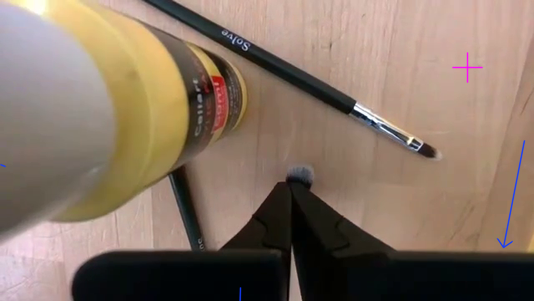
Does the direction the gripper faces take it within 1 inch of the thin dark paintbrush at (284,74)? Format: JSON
{"estimate": false}

